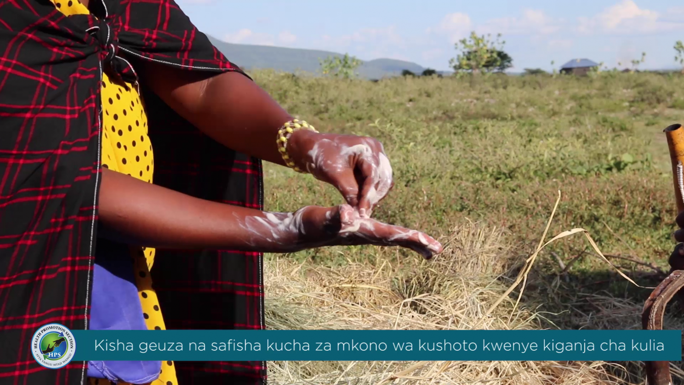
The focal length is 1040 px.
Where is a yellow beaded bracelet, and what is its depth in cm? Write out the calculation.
Position in the image: (286, 137)
Opposite edges: (286, 164), (295, 119)
Apparent span = √((295 - 286)² + (164 - 119)²) = 46 px
Physical span ≈ 5.8 cm
Distance = focal length · physical span / apparent span = 1040 · 5.8 / 46 = 131.1 cm
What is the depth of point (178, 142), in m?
1.505
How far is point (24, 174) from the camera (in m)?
1.194
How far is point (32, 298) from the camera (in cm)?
120.2
